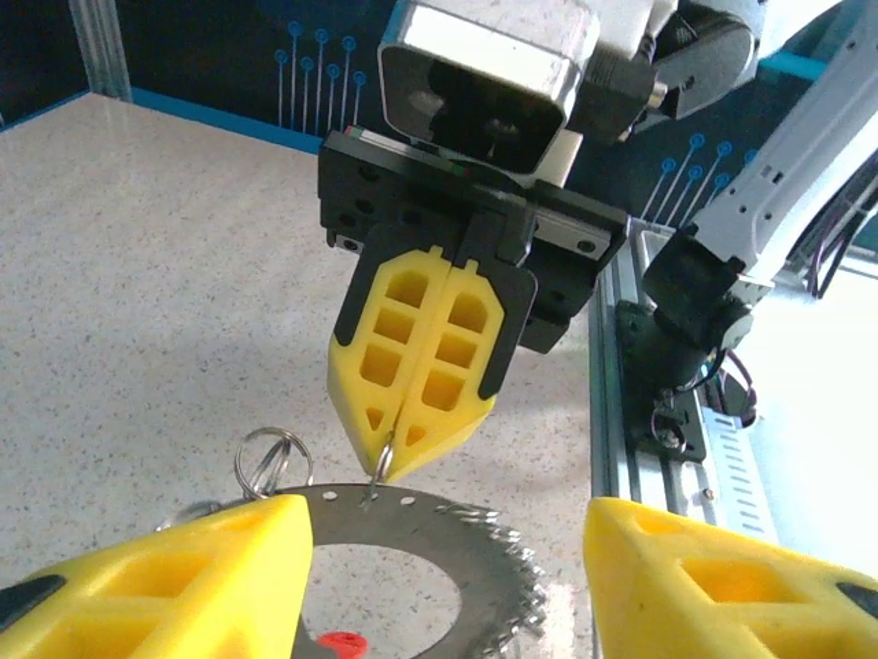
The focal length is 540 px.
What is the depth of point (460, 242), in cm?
16.0
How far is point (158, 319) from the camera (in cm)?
45.4
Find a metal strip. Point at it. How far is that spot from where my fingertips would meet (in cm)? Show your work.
Where the fingertips would meet: pixel (446, 525), depth ≈ 9.3 cm
Metal strip: pixel (96, 19), depth ≈ 69.9 cm
Ahead = object depth − fingertip depth = 69.9 − 9.3 = 60.6 cm
Right of the fingertips ≈ -45.4 cm
Down from the fingertips ≈ -44.3 cm
Straight-line distance = √(ahead² + right² + down²) = √(60.6² + (-45.4)² + (-44.3)²) = 87.7 cm
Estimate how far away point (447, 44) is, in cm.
10.5
